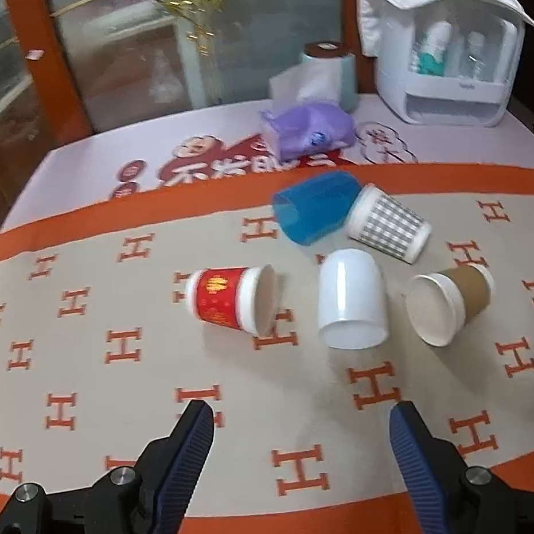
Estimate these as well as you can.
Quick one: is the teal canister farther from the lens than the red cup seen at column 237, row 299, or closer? farther
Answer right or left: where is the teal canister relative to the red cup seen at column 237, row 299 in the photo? right
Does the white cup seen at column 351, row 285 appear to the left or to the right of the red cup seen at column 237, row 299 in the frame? right
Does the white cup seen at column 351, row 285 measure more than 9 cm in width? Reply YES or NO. NO
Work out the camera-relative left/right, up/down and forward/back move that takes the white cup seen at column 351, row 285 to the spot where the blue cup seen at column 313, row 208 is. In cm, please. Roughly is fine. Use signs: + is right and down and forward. [-4, -10, 7]
